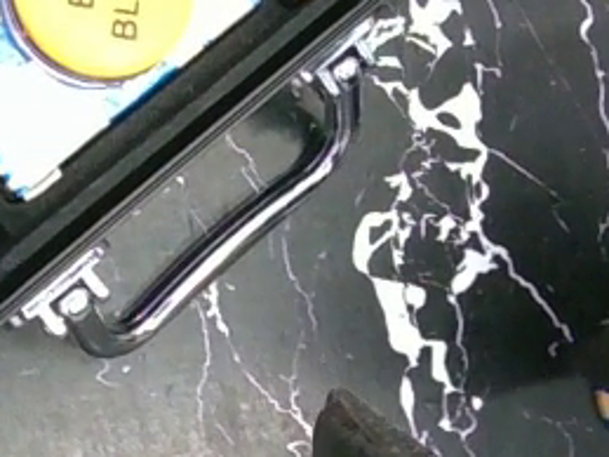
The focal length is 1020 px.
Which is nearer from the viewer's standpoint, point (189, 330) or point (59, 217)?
point (59, 217)

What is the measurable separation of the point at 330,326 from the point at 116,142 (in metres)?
0.098

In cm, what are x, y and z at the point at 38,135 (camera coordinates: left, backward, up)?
(7.0, -26.1, 2.4)

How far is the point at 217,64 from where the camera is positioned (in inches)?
11.25

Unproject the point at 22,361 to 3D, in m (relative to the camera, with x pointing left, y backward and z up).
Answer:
(0.082, -0.285, -0.038)

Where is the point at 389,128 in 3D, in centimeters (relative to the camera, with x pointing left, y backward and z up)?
(-2.6, -34.1, 3.2)

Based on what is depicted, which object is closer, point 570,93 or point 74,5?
point 74,5

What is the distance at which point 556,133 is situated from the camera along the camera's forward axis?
0.371 metres

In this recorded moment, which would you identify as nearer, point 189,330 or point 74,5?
point 74,5

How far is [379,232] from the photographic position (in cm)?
33.9

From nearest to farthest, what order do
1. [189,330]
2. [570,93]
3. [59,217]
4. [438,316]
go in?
[59,217]
[189,330]
[438,316]
[570,93]

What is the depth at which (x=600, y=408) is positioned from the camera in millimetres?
374

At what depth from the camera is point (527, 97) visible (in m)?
0.366

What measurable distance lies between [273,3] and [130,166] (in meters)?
0.070

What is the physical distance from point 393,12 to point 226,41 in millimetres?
78

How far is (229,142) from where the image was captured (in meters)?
0.316

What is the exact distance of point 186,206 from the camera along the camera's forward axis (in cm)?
30.9

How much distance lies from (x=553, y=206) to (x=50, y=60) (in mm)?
190

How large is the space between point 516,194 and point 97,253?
162 millimetres

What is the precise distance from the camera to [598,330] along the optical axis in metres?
0.349

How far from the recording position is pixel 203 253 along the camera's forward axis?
0.302 meters

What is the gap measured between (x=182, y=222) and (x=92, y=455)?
0.075 m

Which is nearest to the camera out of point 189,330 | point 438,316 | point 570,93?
point 189,330
